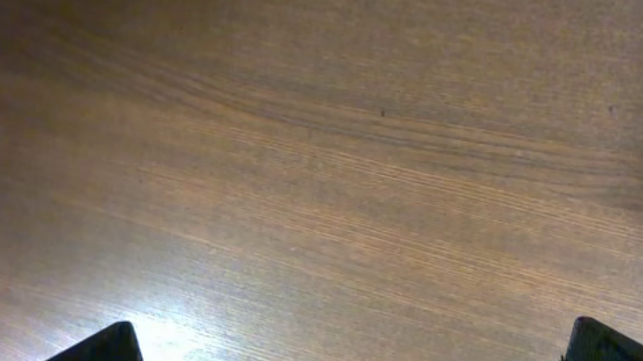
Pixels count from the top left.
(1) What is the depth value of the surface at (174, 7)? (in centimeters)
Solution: 39.1 cm
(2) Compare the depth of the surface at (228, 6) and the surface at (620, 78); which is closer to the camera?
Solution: the surface at (620, 78)
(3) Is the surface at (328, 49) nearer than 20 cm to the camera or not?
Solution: no
